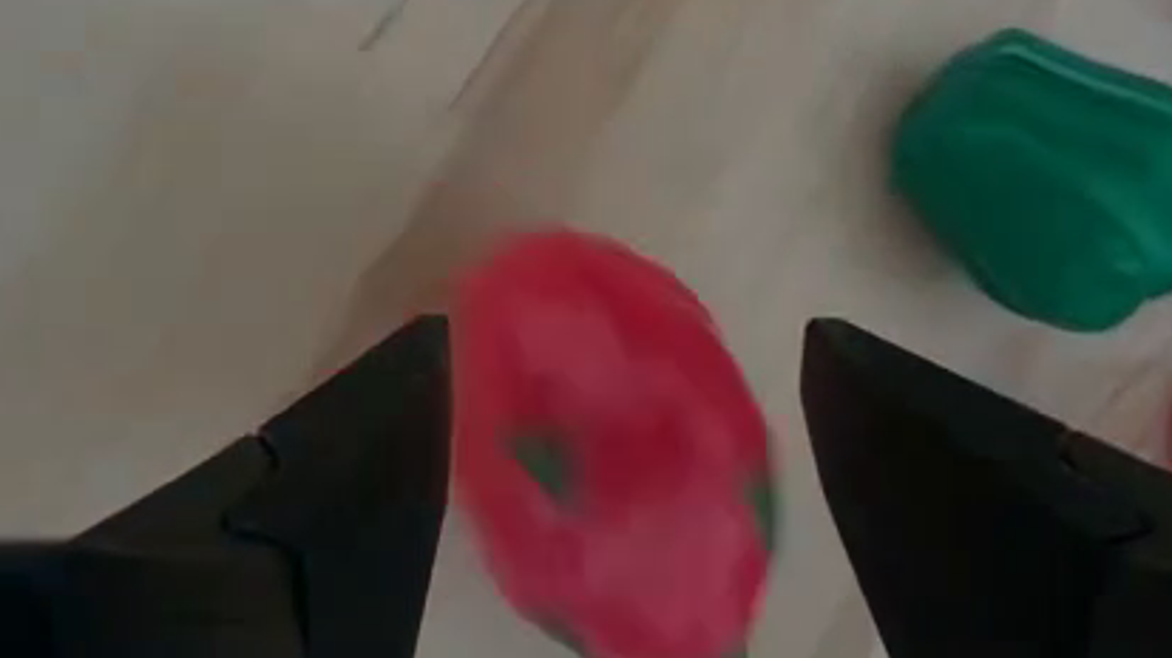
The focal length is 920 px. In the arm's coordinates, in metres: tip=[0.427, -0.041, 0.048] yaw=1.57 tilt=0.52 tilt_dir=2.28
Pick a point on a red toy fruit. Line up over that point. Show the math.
Red toy fruit: pixel (608, 460)
Spot straight below the gripper: (587, 351)
Offset right in the picture ≈ 0.001 m
Offset up in the picture ≈ -0.013 m
Picture right, in the arm's axes = (cos(yaw), sin(yaw)) = (cos(1.57), sin(1.57)) = (0.001, 1.000)
Picture up, in the arm's axes = (-sin(yaw), cos(yaw)) = (-1.000, 0.001)
Move = offset right · picture right + offset up · picture up = 0.001 · (0.001, 1.000) + (-0.013) · (-1.000, 0.001) = (0.013, 0.001) m
Goal = tip + move = (0.427, -0.041) + (0.013, 0.001) = (0.440, -0.040) m
Distance to move = √(0.013² + 0.001²) = 0.013 m
Lined up before moving (within 0.02 m)? 0.013 < 0.02, so yes
